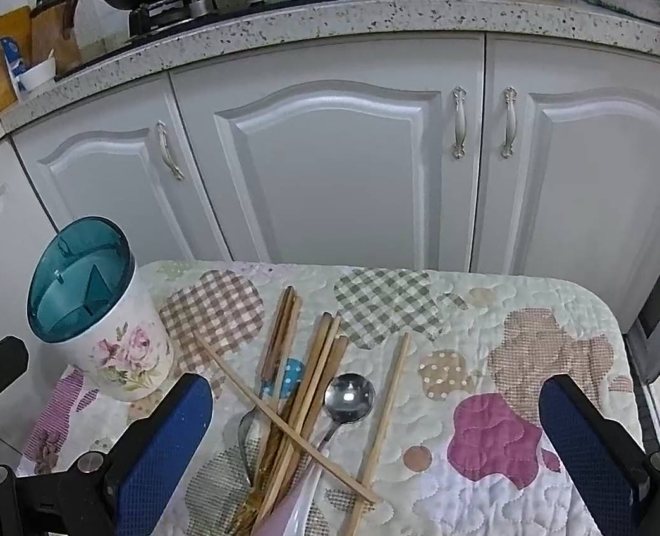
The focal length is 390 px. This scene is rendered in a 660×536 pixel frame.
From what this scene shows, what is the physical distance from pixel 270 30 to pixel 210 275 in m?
0.307

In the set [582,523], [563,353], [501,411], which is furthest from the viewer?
[563,353]

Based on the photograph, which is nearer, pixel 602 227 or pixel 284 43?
pixel 284 43

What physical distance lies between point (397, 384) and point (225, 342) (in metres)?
0.172

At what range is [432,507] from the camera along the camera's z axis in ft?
0.748

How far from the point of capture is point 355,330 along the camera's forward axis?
35.7 centimetres

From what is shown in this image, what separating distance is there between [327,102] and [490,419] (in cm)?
43.1

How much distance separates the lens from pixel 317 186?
1.957ft

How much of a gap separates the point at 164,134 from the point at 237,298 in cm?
32.2

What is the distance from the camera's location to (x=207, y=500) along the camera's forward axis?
0.833 feet

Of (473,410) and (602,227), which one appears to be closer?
(473,410)

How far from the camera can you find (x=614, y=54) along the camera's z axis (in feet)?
1.175

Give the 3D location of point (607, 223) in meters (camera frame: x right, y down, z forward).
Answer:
(0.479, -0.079, 0.549)

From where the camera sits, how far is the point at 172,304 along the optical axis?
16.65 inches

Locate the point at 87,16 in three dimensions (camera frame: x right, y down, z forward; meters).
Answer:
(-0.780, -0.769, 0.846)

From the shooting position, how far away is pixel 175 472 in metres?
0.086

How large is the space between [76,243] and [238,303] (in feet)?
0.602

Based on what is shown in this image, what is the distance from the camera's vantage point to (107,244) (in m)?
0.328

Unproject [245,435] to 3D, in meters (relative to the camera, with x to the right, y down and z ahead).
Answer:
(-0.072, 0.137, 0.296)

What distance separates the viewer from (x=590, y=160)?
1.572 feet

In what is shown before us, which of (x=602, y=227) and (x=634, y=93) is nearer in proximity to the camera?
(x=634, y=93)

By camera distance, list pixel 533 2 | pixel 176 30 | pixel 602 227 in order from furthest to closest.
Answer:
1. pixel 602 227
2. pixel 176 30
3. pixel 533 2

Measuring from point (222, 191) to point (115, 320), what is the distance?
0.391 metres
